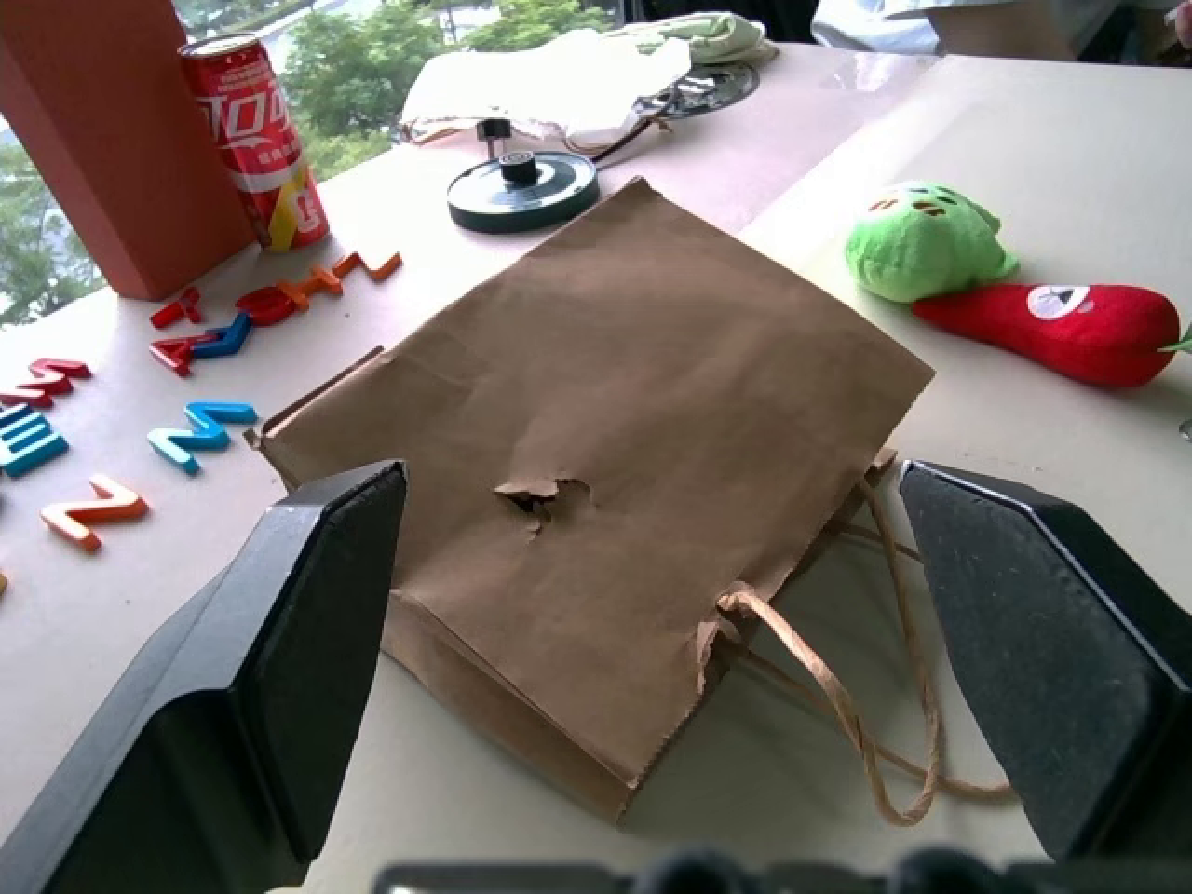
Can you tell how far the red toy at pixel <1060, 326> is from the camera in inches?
About 12.8in from the camera.

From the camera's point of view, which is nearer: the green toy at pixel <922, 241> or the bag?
The bag.

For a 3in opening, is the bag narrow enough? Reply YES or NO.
NO

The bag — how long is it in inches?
It's 7.9in long.

